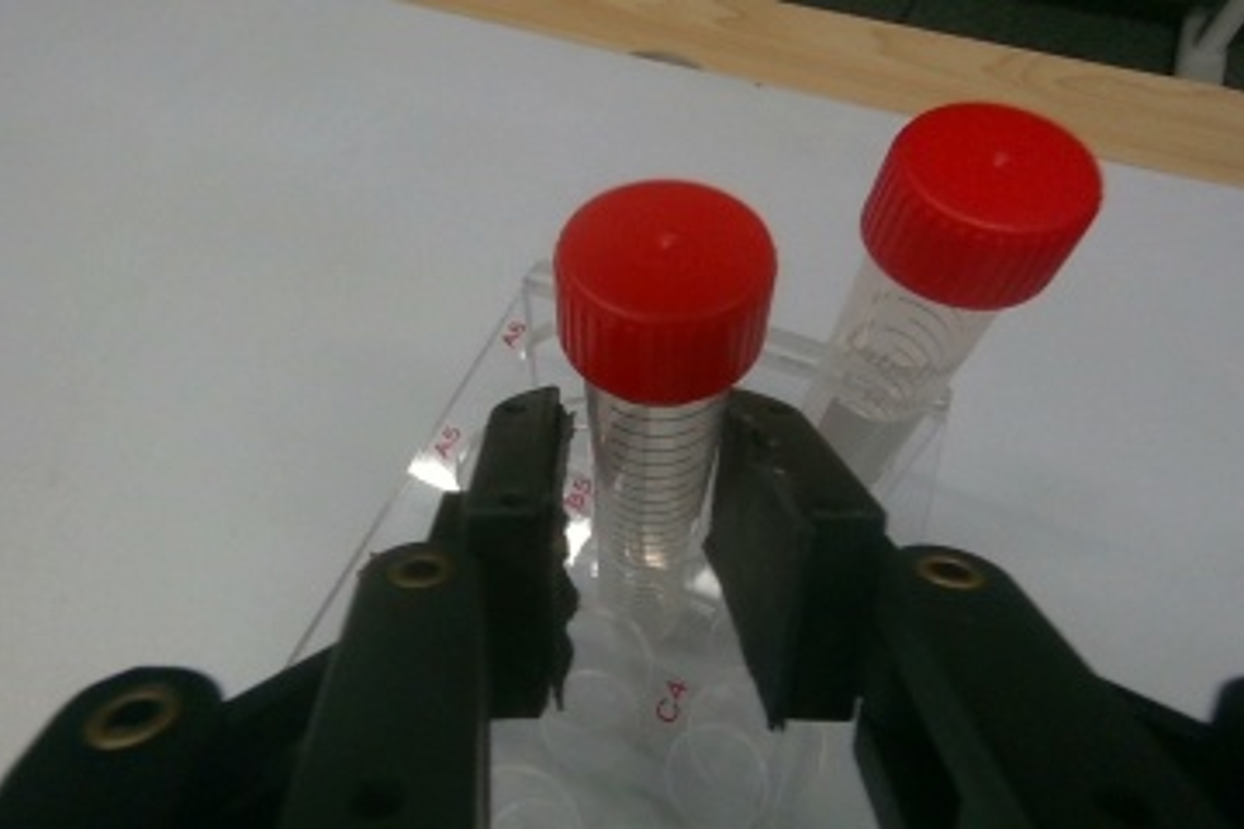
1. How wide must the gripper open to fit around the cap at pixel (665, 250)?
It's about 0.017 metres across.
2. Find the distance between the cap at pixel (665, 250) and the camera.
Its depth is about 0.060 metres.
